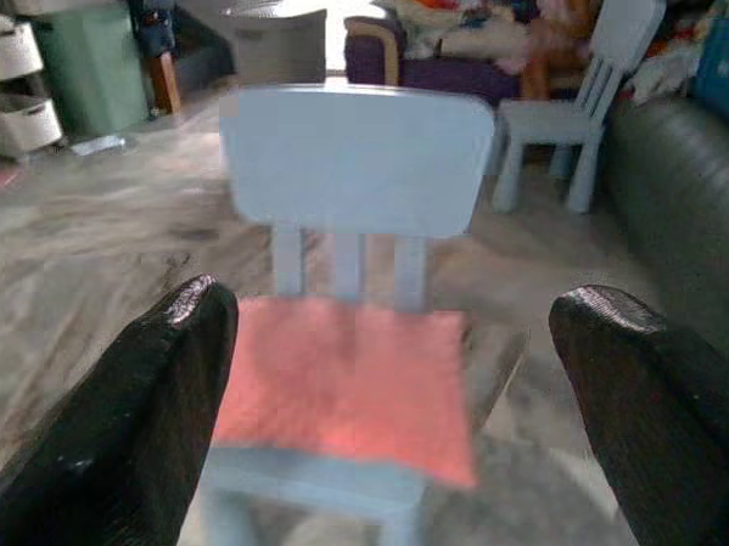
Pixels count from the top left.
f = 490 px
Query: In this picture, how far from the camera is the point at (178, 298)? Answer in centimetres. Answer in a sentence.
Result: I'd say 8.8 centimeters.
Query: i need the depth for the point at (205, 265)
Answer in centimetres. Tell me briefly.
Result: Roughly 135.2 centimeters from the viewpoint.
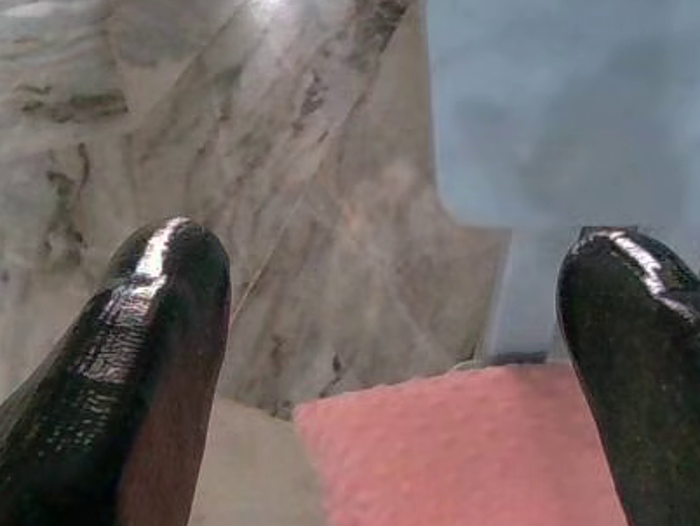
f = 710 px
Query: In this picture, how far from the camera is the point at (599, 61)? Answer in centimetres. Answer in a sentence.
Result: I'd say 34.9 centimeters.
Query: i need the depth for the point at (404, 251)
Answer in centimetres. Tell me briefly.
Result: Roughly 97.8 centimeters from the viewpoint.
